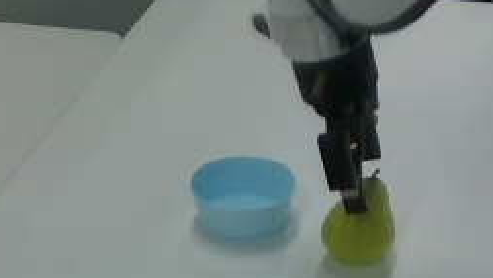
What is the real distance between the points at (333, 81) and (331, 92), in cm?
1.2
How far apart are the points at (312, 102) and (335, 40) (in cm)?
7.6
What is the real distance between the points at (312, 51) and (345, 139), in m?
0.087
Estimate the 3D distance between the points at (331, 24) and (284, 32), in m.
0.045
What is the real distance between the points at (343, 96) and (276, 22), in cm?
9.4
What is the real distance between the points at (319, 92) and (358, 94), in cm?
3.6
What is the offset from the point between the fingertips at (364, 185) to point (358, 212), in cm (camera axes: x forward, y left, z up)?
-4.3, 1.5, -3.1
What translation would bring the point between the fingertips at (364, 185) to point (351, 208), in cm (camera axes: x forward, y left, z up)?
-4.5, 2.3, -2.7
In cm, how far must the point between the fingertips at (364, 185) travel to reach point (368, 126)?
6.1
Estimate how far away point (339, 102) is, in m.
1.115
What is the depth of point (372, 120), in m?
1.197
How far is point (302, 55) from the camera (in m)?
1.089
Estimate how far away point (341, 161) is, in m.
1.116
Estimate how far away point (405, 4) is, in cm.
93.1
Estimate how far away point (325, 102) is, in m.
1.119
